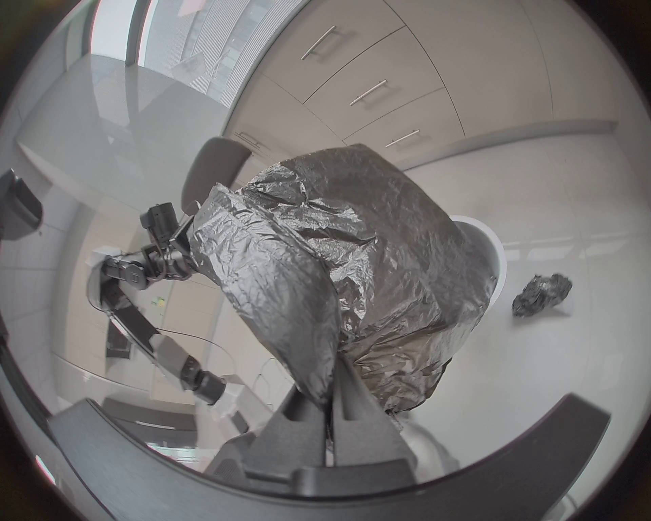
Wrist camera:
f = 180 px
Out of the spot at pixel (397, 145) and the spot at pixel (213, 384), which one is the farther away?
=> The spot at pixel (397, 145).
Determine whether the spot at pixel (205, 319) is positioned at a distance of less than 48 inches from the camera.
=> Nope.
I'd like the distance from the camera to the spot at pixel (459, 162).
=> 22.5 inches.
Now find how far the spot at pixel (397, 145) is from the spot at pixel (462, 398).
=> 35.7 inches.
